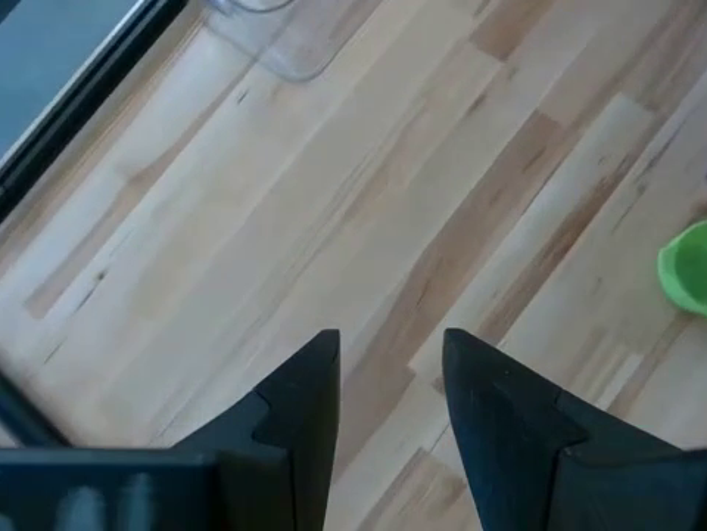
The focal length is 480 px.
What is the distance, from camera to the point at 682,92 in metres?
0.379

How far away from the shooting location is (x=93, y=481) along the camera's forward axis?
0.116 feet

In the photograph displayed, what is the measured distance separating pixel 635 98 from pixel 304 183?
10.94 inches

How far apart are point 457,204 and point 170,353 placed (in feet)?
0.866

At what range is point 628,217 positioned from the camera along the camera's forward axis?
0.366 metres

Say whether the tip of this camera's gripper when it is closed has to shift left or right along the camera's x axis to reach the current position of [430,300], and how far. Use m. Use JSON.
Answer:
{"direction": "right", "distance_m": 0.050}

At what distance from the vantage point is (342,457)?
0.361m

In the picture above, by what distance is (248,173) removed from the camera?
0.411 metres

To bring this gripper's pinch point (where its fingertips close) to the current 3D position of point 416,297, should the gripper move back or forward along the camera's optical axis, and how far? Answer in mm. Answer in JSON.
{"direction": "forward", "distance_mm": 266}

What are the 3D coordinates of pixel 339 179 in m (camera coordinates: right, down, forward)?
(-0.012, -0.072, 0.400)

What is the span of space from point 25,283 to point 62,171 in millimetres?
106

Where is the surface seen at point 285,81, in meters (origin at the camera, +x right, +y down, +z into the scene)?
(-0.061, -0.162, 0.422)

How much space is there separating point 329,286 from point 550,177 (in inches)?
7.74

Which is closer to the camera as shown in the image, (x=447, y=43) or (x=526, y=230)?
(x=526, y=230)

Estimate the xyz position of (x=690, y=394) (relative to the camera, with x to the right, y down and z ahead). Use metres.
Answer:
(0.242, 0.093, 0.339)

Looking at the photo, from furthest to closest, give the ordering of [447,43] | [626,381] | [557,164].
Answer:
[447,43]
[557,164]
[626,381]

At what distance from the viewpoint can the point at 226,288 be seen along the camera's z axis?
395 millimetres

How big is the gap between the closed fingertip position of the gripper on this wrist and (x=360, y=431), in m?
0.275

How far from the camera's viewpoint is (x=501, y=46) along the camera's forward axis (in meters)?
0.404

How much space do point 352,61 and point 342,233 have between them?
0.155 m

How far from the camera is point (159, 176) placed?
42.1 centimetres

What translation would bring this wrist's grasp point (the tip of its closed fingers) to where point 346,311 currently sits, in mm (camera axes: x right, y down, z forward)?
(-16, 17, 271)

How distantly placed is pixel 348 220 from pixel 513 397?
12.87 inches

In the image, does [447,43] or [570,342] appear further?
[447,43]

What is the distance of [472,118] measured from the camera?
396 mm

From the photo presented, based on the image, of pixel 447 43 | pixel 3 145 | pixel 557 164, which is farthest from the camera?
pixel 3 145

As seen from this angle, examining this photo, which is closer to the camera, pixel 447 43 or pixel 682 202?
pixel 682 202
